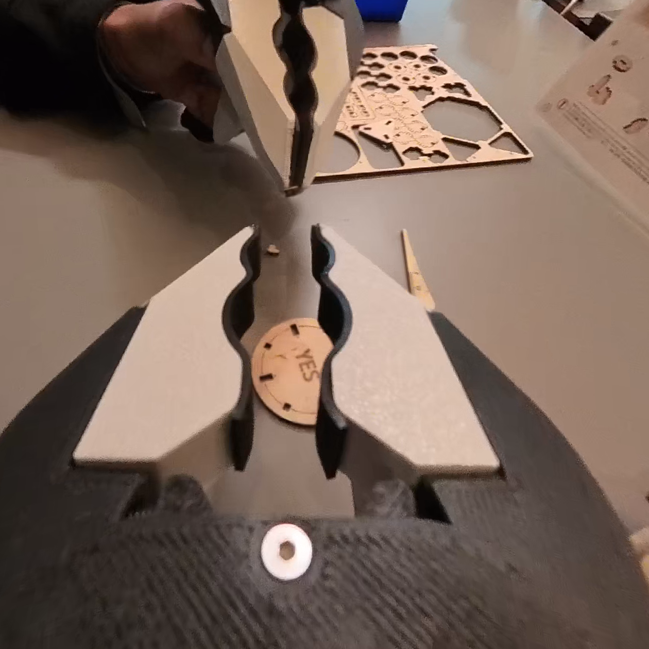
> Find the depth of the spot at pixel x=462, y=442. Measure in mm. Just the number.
72
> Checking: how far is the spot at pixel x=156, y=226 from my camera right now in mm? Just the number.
232
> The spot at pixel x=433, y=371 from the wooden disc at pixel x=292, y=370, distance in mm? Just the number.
120
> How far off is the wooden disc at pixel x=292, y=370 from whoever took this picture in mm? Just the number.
197
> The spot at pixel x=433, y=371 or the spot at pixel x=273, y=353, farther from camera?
spot at pixel x=273, y=353
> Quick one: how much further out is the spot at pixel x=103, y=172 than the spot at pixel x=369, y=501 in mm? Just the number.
186
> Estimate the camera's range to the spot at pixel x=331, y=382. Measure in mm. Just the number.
80
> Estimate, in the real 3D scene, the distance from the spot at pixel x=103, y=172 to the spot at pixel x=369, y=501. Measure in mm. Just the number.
270
